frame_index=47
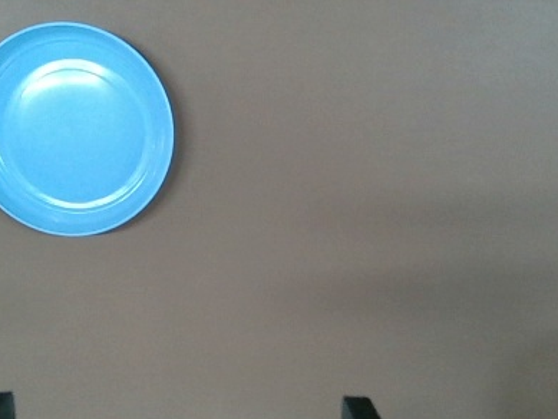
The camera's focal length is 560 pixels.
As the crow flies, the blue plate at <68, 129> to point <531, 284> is 49 centimeters.
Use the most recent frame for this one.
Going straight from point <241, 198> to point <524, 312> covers 32 centimeters.
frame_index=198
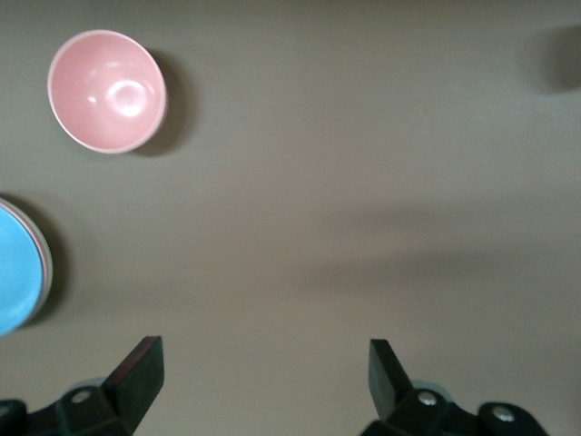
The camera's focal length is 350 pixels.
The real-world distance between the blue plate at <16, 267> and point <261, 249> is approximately 34 centimeters.
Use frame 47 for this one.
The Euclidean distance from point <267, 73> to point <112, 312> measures 29 centimeters.
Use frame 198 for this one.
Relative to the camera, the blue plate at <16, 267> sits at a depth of 49 centimeters.
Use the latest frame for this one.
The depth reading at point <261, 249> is 49 centimeters.
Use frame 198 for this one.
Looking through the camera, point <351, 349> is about 51 centimeters away.
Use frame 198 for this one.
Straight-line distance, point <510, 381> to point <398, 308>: 21 centimeters.
